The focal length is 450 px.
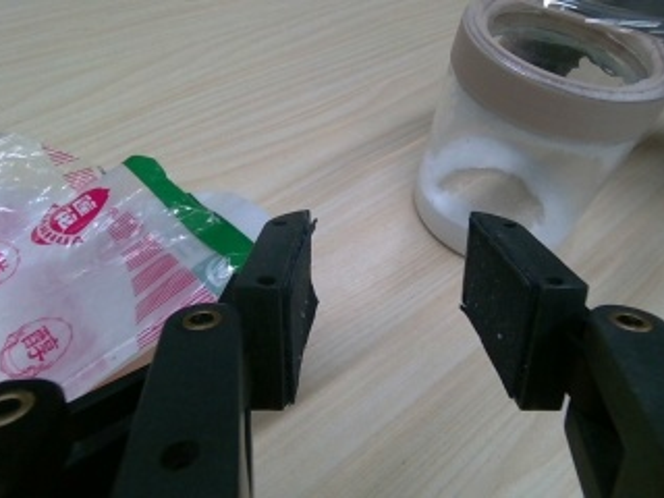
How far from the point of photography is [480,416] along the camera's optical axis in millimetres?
166

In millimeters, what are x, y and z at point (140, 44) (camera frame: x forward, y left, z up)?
(303, 126, 135)

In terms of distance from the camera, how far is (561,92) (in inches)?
5.58

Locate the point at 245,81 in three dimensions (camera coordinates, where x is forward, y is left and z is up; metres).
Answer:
(0.285, 0.053, 0.105)

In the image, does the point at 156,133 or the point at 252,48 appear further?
the point at 252,48

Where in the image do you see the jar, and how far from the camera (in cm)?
(552, 133), 15.2 cm

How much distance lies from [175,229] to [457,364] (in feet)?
0.39

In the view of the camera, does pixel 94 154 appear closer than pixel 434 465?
No

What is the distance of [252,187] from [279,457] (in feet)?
0.42

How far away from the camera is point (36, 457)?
2.15 inches

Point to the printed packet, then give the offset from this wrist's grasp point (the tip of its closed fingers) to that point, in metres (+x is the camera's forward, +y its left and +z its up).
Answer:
(44, 281), offset (0.043, 0.111, -0.009)

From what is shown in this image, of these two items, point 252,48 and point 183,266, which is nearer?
point 183,266

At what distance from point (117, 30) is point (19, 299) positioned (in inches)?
9.32

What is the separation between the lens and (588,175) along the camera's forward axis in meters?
0.16

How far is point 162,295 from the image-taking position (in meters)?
0.14

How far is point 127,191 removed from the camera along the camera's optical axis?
172 mm

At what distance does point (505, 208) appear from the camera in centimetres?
18.4

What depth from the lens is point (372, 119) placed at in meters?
0.27

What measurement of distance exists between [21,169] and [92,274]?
0.05m
